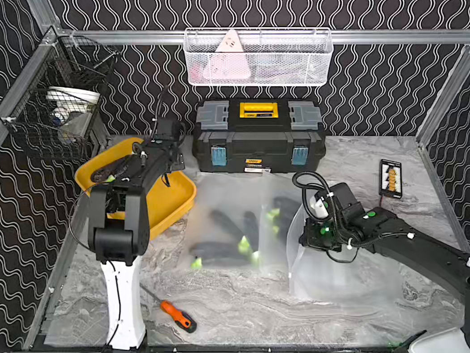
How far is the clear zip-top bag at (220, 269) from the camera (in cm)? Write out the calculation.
Physical span ≈ 20.3 cm
Edges: (183, 267), (258, 271)
Span in the image = sqrt((258 - 183)^2 + (271 - 267)^2) = 75 px
Focal length ≈ 340 px
Depth = focal length * physical span / span in the image = 340 * 20.3 / 75 = 92.0 cm
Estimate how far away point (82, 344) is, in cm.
79.9
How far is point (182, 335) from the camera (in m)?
0.816
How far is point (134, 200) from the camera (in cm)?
58.2
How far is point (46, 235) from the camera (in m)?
0.923
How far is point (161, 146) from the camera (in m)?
0.769
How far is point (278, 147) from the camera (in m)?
1.004
